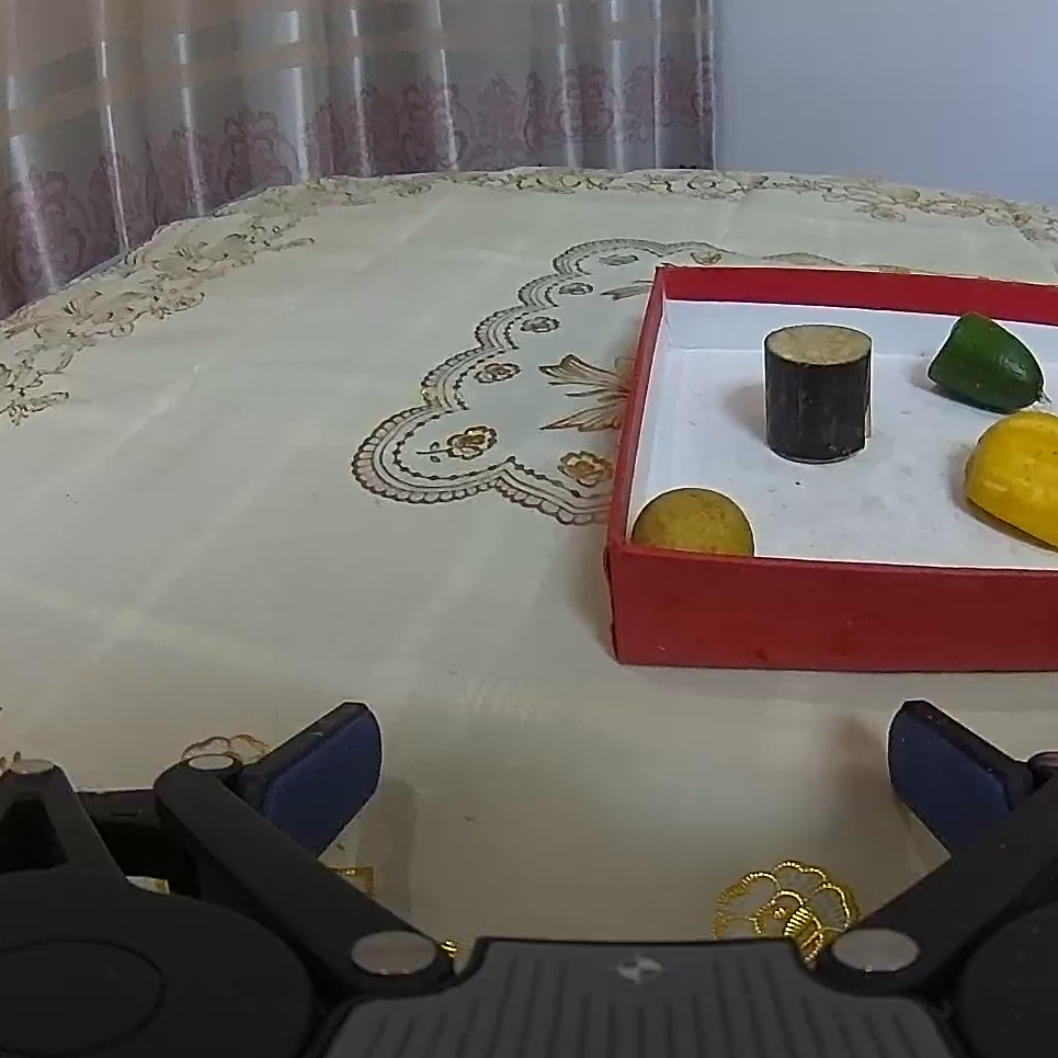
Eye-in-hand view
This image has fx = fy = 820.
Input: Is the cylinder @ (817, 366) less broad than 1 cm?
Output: Nope.
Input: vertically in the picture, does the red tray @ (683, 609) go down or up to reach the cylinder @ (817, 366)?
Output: up
